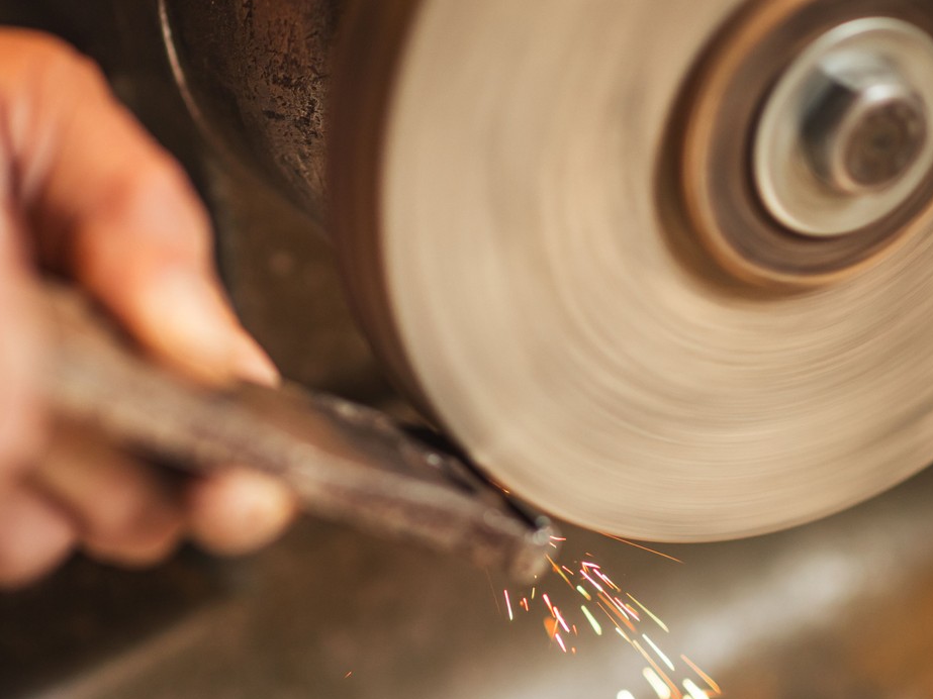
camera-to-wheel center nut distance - 0.39m
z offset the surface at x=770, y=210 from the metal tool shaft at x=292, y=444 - 0.06m
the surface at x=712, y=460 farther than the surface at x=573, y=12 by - 0.07m
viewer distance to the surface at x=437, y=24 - 0.36m
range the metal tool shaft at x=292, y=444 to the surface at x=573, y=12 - 0.10m
